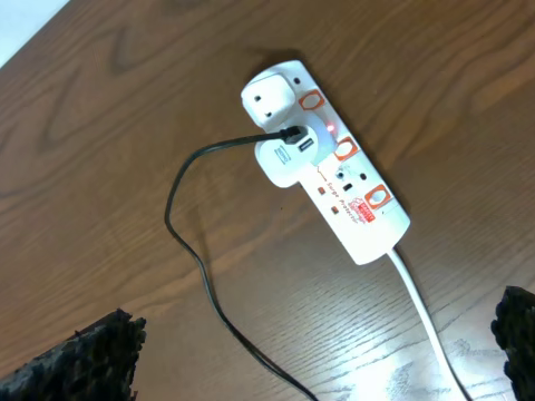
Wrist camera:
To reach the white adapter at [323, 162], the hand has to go right.
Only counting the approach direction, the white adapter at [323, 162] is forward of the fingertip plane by 25 cm.
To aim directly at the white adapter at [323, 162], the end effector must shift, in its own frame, down.
